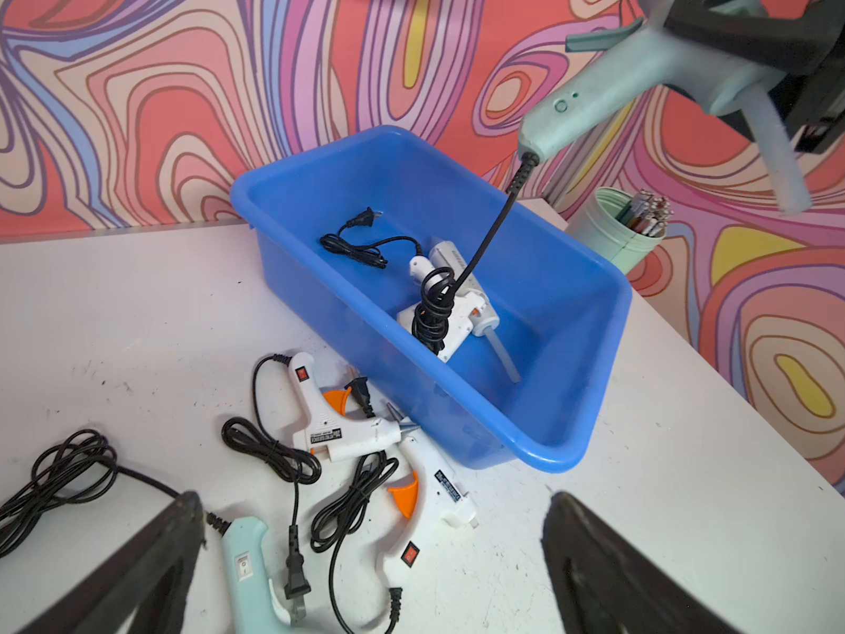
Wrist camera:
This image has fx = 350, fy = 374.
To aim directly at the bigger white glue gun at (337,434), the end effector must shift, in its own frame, down.
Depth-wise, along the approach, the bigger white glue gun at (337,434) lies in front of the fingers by 18.6 centimeters.
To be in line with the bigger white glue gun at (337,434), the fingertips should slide 3.3 centimeters left.
